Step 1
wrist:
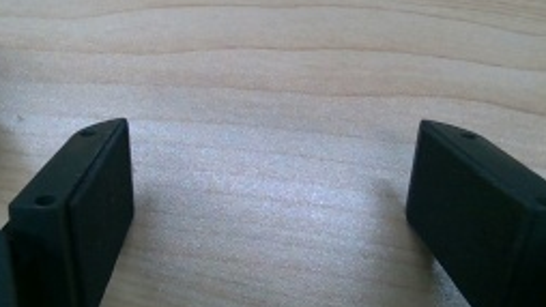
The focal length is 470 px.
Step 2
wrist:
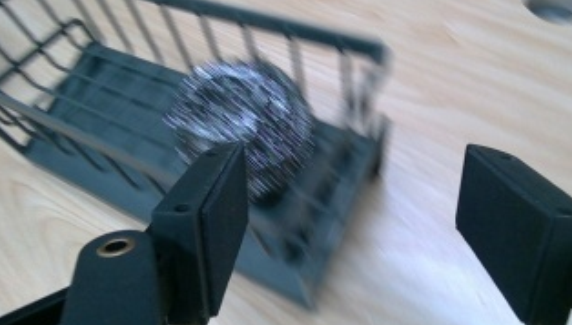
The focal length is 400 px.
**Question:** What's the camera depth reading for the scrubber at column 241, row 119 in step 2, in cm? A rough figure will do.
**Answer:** about 20 centimeters

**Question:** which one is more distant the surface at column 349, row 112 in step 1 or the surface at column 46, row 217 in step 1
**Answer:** the surface at column 349, row 112 in step 1

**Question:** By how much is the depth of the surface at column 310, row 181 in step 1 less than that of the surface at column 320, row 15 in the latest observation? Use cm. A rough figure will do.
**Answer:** 23 centimeters

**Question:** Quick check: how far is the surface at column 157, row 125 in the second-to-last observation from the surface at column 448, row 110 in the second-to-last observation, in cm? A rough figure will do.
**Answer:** about 8 centimeters

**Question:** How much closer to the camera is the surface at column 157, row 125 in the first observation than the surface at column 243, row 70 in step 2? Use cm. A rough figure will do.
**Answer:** 9 centimeters

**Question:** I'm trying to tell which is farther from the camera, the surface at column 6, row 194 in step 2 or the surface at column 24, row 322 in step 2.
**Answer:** the surface at column 6, row 194 in step 2

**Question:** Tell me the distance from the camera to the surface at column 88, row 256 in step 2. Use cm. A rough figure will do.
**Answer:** about 7 centimeters

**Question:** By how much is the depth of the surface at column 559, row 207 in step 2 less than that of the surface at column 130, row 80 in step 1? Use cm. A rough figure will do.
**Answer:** 6 centimeters

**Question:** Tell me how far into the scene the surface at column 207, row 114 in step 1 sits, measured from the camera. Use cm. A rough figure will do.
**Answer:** about 12 centimeters

